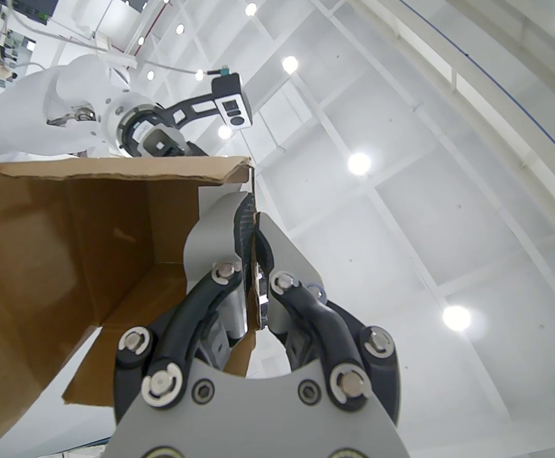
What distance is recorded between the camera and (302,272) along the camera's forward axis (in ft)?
0.322

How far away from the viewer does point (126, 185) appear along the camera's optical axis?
0.197m

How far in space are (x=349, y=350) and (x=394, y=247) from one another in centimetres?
516.0

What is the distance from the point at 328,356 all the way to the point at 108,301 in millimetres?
181

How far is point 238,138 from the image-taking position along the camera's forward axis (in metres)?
6.745

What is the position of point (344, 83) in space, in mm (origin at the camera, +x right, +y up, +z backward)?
(1395, 3000, -5065)

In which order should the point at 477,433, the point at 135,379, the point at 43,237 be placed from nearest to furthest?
the point at 135,379 → the point at 43,237 → the point at 477,433

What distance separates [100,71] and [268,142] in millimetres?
6343

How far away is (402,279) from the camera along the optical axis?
187.26 inches

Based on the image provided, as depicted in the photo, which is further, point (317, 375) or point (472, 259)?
point (472, 259)

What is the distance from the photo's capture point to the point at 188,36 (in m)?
6.829

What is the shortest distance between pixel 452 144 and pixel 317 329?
523.0 centimetres

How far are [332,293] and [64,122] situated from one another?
546.3cm

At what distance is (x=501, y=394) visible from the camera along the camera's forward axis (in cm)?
432.2

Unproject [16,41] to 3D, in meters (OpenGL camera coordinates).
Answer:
(-5.592, 4.025, -4.283)

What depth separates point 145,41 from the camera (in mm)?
7550

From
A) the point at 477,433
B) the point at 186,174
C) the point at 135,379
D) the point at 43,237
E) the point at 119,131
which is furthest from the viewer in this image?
the point at 477,433

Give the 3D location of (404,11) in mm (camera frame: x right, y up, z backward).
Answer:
(2064, 3494, -3813)

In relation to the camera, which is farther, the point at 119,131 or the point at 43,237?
the point at 119,131

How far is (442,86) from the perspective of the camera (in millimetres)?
4132

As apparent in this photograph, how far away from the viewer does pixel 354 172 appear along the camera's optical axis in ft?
16.403

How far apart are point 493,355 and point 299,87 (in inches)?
254.63

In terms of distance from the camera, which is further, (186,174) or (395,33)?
(395,33)
